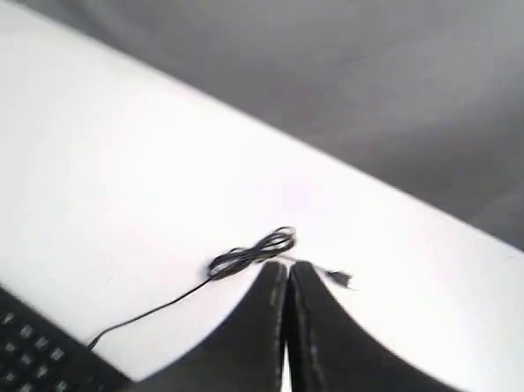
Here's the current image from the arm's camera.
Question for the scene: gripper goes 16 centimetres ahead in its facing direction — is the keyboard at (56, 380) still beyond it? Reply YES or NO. YES
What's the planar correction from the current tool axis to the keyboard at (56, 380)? You'd move 20.8 centimetres left and 23.0 centimetres down.
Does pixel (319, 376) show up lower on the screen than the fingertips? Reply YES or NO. YES.
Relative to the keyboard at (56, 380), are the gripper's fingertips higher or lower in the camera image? In the camera image, the gripper's fingertips appear higher than the keyboard at (56, 380).
